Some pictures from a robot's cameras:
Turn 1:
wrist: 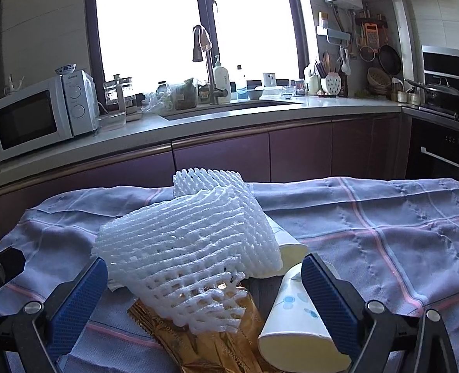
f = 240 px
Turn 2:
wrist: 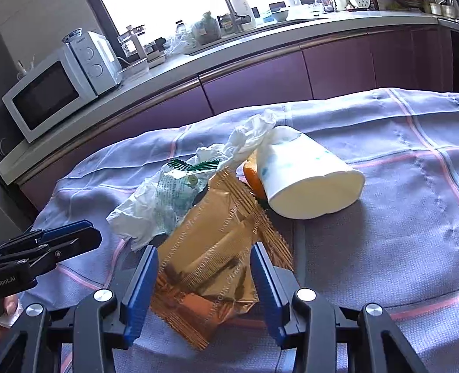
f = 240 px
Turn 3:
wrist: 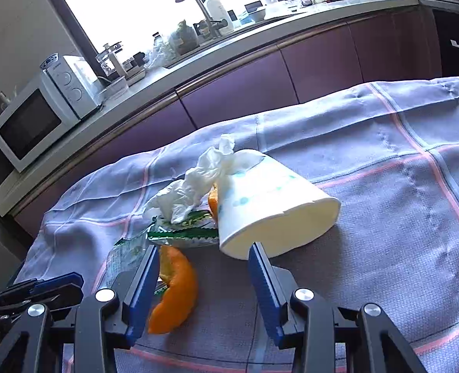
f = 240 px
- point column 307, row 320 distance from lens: 6.6 cm
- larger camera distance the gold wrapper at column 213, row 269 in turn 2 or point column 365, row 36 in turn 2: Point column 365, row 36 in turn 2
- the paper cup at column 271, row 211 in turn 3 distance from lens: 13.7 cm
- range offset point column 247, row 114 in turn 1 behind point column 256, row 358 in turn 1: 64.3 cm
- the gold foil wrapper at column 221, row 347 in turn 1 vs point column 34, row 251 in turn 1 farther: Point column 34, row 251 in turn 1
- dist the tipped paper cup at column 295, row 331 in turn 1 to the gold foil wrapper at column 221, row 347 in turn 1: 4.8 cm
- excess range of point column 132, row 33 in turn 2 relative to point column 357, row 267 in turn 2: 69.2 cm
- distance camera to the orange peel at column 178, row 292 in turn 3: 14.4 cm
